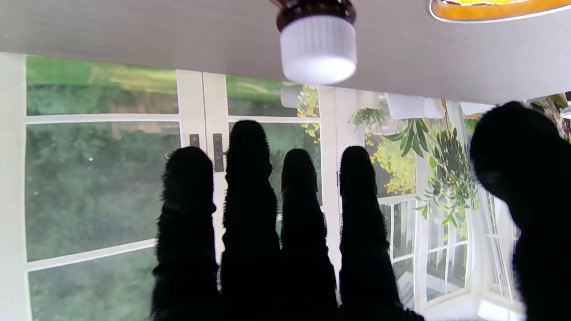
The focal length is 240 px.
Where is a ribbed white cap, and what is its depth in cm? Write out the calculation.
Position in the image: (318, 50)
Edges: (281, 52), (356, 48)
Apparent size = sqrt((356 - 281)^2 + (52 - 48)^2) = 75 px
True size ≈ 2.8 cm
Distance = focal length * true size / apparent size = 240 * 2.8 / 75 = 9.0 cm
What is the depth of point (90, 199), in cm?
38.3
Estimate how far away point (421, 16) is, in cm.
30.5
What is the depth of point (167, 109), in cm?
42.8
